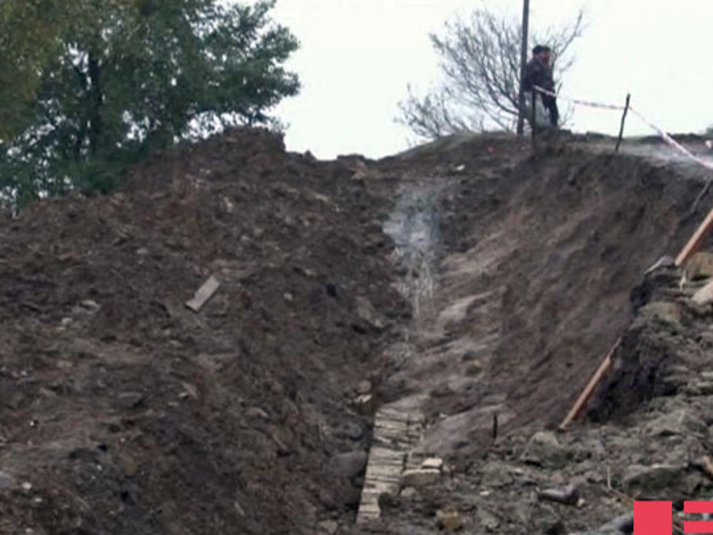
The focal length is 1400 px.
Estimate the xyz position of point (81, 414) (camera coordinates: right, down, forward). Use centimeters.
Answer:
(-181, 97, 922)

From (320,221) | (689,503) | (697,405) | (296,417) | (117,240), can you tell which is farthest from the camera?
(320,221)

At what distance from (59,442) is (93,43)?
1501cm

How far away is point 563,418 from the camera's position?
10.1 meters

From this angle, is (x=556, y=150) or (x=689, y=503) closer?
(x=689, y=503)

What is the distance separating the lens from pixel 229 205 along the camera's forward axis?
1831 centimetres

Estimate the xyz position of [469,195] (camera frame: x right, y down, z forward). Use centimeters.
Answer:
(171, -109, 2124)

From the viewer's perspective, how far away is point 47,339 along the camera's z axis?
11100 mm

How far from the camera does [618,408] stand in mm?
8945

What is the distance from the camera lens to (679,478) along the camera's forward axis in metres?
6.55

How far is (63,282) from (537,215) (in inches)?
275

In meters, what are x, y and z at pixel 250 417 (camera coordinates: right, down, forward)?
(-0.82, 1.16, 10.79)

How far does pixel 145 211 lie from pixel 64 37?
4.15m

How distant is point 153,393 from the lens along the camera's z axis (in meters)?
9.82

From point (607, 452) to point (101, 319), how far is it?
19.8 feet

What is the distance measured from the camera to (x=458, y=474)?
8143 mm

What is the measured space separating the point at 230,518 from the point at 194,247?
7847 millimetres

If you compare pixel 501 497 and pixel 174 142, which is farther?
pixel 174 142

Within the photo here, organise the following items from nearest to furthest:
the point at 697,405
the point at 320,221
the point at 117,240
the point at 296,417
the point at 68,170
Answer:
the point at 697,405 < the point at 296,417 < the point at 117,240 < the point at 320,221 < the point at 68,170

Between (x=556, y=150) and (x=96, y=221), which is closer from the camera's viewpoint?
(x=96, y=221)

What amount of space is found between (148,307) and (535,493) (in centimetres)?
643

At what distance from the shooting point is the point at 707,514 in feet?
18.9

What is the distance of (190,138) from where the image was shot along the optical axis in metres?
26.0
